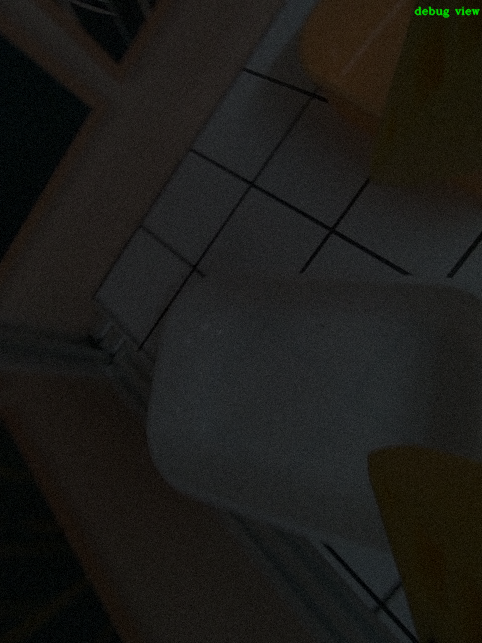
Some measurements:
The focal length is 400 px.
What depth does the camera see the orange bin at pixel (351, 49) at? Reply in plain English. I'd say 34.1 cm.
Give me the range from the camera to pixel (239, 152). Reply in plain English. I'd say 40.2 cm.
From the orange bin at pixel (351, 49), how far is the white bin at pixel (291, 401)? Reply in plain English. Approximately 30.7 cm.
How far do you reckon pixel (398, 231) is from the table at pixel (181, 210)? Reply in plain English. That's roughly 22.3 cm.
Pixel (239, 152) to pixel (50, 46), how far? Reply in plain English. About 17.9 cm, straight-line.
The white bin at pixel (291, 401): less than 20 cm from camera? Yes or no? No
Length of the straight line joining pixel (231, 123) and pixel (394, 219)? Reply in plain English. Close to 20.8 cm.
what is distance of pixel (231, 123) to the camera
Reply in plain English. Maybe 41.4 cm.
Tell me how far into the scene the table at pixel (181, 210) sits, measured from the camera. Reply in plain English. Estimated at 42.3 cm.
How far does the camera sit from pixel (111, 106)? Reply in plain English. Looks like 35.2 cm.
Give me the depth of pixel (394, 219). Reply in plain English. It's 31.5 cm away.
